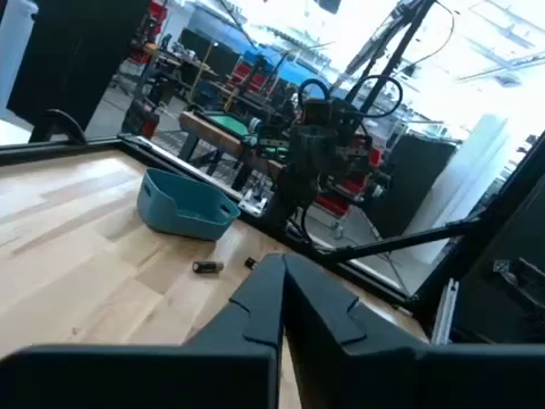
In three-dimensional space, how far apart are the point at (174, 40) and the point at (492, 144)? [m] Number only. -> 4.367
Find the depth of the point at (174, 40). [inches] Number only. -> 200.0
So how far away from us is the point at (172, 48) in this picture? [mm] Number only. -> 5080
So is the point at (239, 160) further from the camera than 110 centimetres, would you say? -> yes
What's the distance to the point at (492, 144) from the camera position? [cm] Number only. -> 459.7
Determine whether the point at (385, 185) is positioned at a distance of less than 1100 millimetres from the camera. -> no
